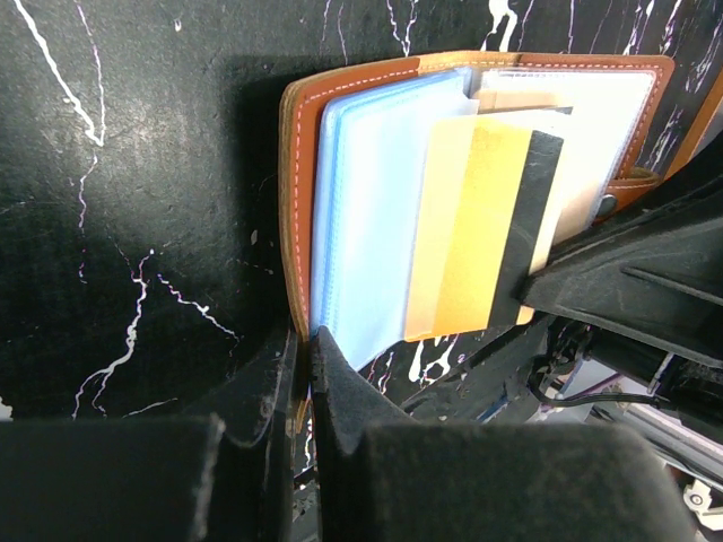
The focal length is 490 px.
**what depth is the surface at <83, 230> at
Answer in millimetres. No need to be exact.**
91 millimetres

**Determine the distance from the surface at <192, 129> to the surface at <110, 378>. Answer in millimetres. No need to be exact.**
61 millimetres

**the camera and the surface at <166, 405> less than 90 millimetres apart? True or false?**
false

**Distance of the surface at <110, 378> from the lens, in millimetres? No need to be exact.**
110 millimetres

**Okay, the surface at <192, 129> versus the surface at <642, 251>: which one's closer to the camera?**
the surface at <192, 129>

